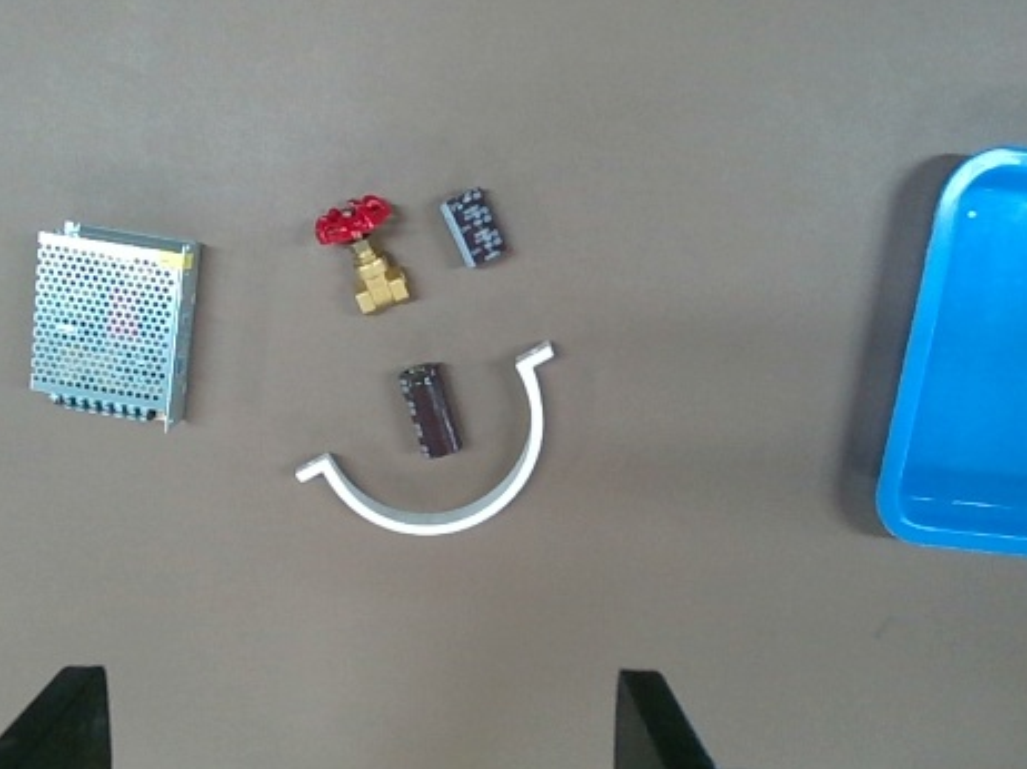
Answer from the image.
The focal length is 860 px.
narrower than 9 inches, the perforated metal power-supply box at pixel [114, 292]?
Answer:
yes
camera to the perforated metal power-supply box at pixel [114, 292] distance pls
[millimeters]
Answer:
576 millimeters
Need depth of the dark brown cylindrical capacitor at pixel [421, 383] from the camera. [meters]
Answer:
0.591 meters
